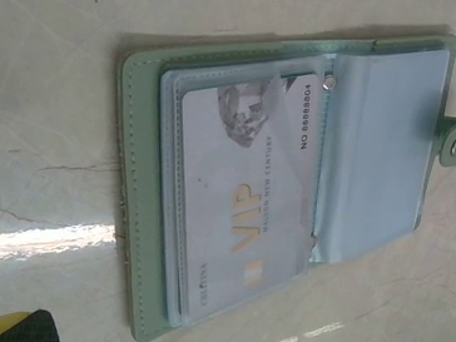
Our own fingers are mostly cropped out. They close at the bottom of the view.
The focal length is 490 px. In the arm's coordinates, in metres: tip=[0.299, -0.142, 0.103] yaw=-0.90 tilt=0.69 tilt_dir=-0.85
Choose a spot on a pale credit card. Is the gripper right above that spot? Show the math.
Pale credit card: at (246, 208)
Spot straight below the gripper: (127, 186)
Gap right in the image ~ 0.039 m
Gap up in the image ~ -0.020 m
Image right, in the arm's axes = (cos(yaw), sin(yaw)) = (cos(-0.90), sin(-0.90)) = (0.622, -0.783)
Image up, in the arm's axes = (-sin(yaw), cos(yaw)) = (0.783, 0.622)
Move = gap right * image right + gap up * image up = 0.039 * (0.622, -0.783) + (-0.020) * (0.783, 0.622) = (0.009, -0.043) m
Target = tip + move = (0.299, -0.142) + (0.009, -0.043) = (0.308, -0.185) m
Length of the move = sqrt(0.009**2 + (-0.043)**2) = 0.044 m
Lined up (within 0.02 m)? 0.044 >= 0.02, so no
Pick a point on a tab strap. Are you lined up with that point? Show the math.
Tab strap: at (454, 142)
Spot straight below the gripper: (127, 186)
Gap right in the image ~ 0.138 m
Gap up in the image ~ -0.016 m, ignoring height (the point only appears above the landing spot because of the viewpoint)
Image right, in the arm's axes = (cos(yaw), sin(yaw)) = (cos(-0.90), sin(-0.90)) = (0.622, -0.783)
Image up, in the arm's axes = (-sin(yaw), cos(yaw)) = (0.783, 0.622)
Move = gap right * image right + gap up * image up = 0.138 * (0.622, -0.783) + (-0.016) * (0.783, 0.622) = (0.073, -0.118) m
Target = tip + move = (0.299, -0.142) + (0.073, -0.118) = (0.372, -0.260) m
Length of the move = sqrt(0.073**2 + (-0.118)**2) = 0.139 m
Lined up (within 0.02 m)? 0.139 >= 0.02, so no
